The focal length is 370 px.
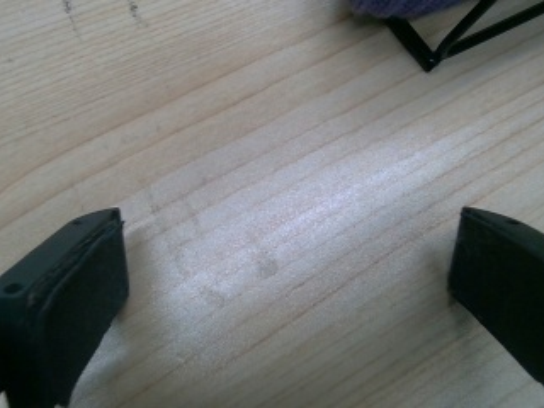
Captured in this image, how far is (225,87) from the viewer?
12.3 centimetres

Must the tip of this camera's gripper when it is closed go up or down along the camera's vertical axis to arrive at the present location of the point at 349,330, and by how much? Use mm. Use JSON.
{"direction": "down", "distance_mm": 28}

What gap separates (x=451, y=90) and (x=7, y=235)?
14.6 centimetres

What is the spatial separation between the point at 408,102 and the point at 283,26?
0.051m

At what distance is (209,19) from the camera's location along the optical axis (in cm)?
13.0

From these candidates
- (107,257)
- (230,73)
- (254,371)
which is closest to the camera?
(107,257)

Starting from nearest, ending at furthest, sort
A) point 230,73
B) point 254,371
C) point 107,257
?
point 107,257 < point 254,371 < point 230,73

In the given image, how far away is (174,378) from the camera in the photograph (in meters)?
0.098

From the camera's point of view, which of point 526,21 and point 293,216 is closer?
point 293,216

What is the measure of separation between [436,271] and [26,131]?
13.4cm

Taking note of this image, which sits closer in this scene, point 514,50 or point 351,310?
point 351,310

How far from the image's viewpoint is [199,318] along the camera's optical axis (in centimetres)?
10.2

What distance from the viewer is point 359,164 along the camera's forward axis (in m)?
0.116

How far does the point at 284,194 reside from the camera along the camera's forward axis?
0.113 meters

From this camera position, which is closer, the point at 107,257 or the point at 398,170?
the point at 107,257

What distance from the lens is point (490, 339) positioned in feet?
0.347

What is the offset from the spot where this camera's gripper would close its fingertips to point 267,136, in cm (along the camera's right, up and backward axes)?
(-0.4, 2.9, -0.4)

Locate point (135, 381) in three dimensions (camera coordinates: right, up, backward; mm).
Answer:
(-37, -48, -97)

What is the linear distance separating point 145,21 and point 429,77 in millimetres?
100

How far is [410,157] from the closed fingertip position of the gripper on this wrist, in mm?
46

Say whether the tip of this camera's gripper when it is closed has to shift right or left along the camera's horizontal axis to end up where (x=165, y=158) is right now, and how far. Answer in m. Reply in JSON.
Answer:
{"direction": "left", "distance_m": 0.036}

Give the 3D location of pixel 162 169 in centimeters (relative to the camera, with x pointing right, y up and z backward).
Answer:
(-3.4, 1.1, -11.3)

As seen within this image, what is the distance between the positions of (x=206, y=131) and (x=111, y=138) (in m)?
0.031

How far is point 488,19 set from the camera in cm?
13.4

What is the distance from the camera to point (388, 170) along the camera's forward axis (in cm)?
11.5

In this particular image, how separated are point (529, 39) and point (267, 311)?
0.129 metres

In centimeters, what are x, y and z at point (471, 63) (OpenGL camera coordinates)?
(6.7, 4.8, -12.9)
